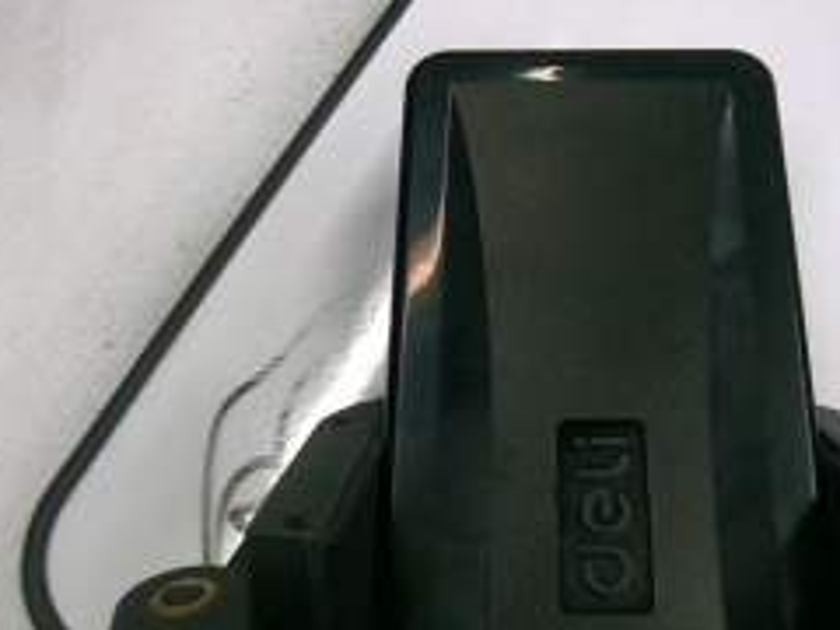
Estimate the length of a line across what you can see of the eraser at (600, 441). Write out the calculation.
Actual size ≈ 4.3 cm
Edges: (393, 441), (810, 441)
Size in the image = 810 - 393 = 417 px
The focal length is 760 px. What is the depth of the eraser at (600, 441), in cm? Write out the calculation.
Depth = focal length × actual size / size in the image = 760 × 4.3 / 417 = 7.8 cm
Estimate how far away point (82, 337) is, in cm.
12.4
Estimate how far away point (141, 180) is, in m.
0.13
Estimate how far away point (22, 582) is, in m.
0.11
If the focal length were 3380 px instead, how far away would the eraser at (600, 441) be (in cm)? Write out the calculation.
Depth = focal length × actual size / size in the image = 3380 × 4.3 / 417 = 34.9 cm
